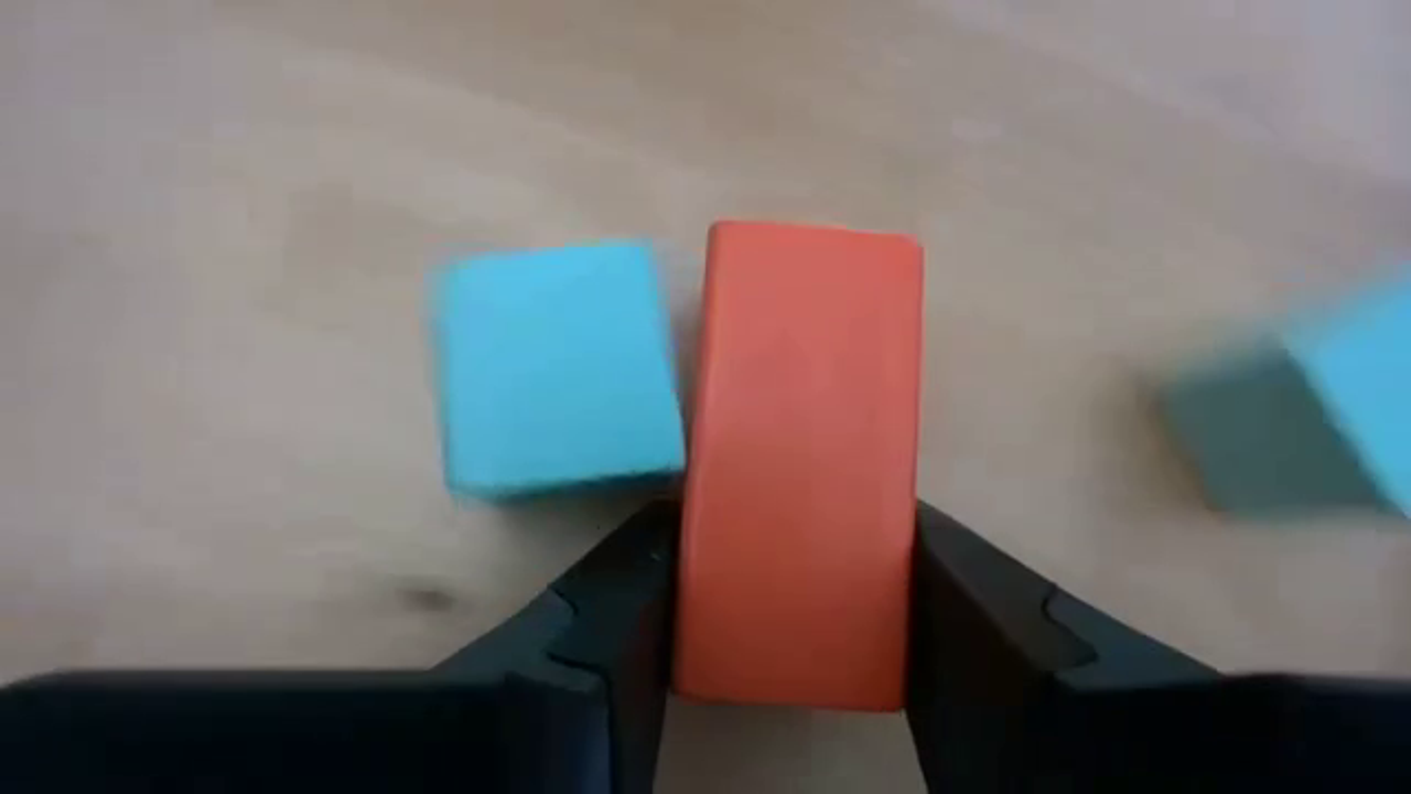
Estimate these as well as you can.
**Using the light blue cube located at x=552, y=329 as the anchor, which vertical direction in the image is the orange block located at x=801, y=473? Answer up or down.**
Down.

**Would the gripper, opening to 6.7 cm, be too small for the light blue cube located at x=552, y=329?**
No.

**Is the orange block located at x=801, y=473 wider than what fits between fingers that open to 7 cm?**
No.

**In terms of the image's left and right, which way does the light blue cube located at x=552, y=329 go to reach the orange block located at x=801, y=473?**
Right.

